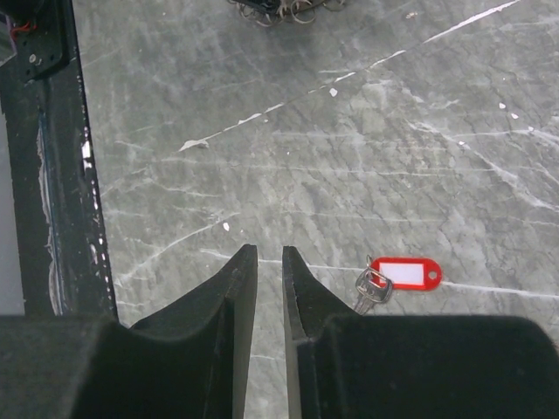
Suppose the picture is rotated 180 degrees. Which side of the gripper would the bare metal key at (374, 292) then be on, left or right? left
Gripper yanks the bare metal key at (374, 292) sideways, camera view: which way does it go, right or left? left
